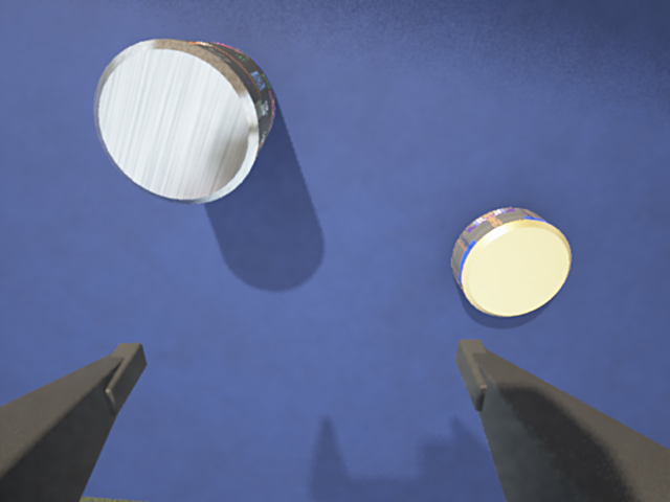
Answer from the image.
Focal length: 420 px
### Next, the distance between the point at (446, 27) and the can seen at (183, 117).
About 18.9 centimetres.

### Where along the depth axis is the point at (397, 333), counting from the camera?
About 38.1 centimetres.

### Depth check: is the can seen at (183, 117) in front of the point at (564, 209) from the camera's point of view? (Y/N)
Y.

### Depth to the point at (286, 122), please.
About 29.5 centimetres.

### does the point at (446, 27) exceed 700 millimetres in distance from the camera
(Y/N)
N.

